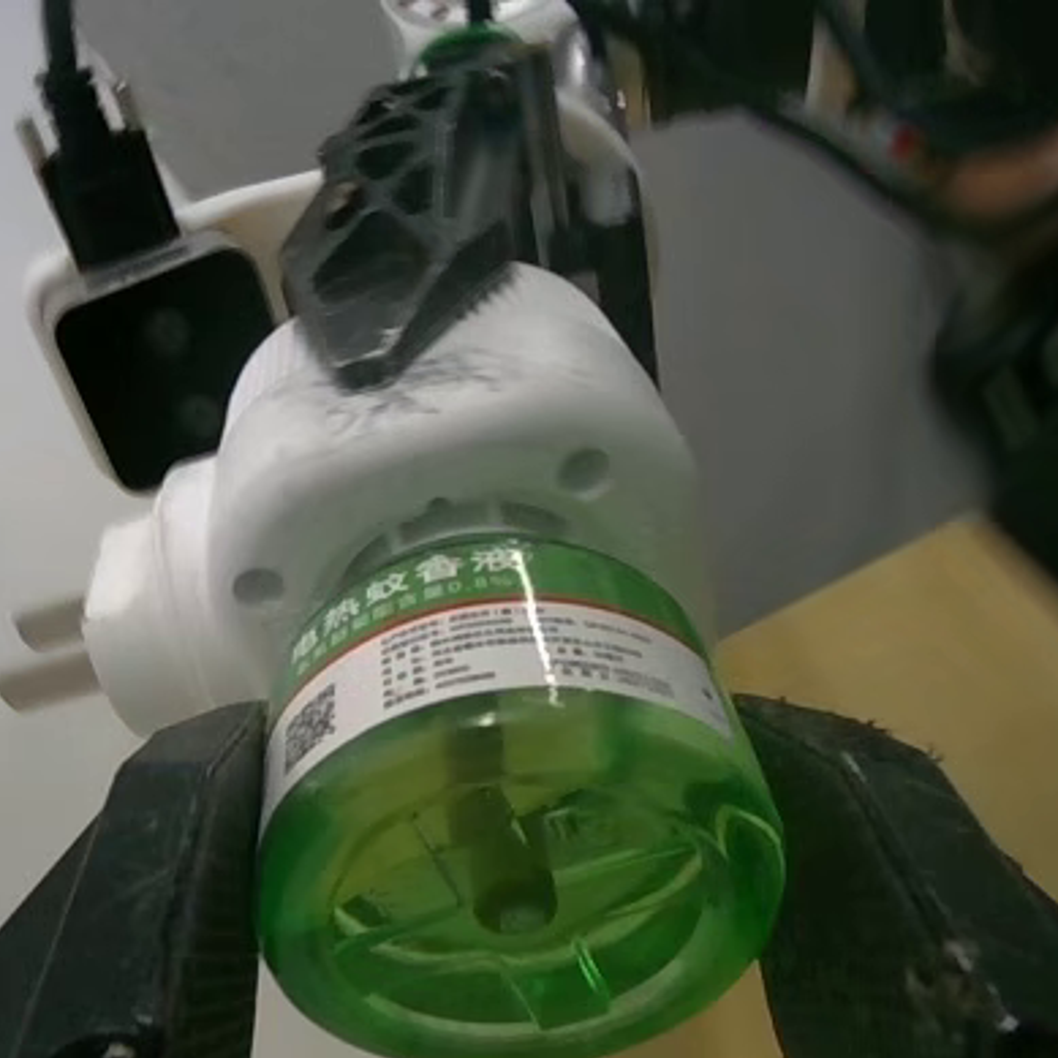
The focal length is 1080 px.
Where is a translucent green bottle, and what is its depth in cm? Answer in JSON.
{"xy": [526, 841], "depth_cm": 8.4}
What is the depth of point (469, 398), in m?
0.097
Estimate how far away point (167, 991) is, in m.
0.062
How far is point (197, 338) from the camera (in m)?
0.189
